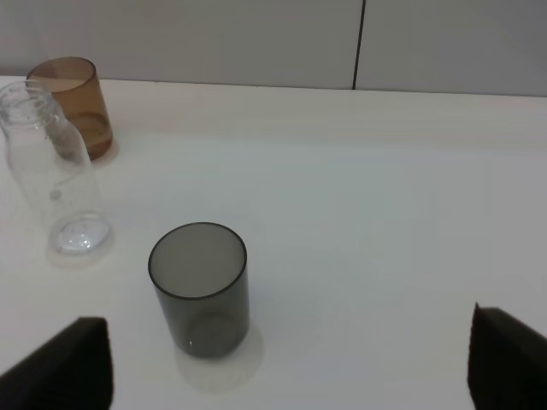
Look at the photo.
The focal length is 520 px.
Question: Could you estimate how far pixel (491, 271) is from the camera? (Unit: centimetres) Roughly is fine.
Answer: 46 centimetres

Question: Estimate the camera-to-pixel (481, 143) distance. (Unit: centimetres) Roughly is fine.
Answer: 58 centimetres

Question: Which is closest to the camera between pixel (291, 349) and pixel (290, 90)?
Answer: Pixel (291, 349)

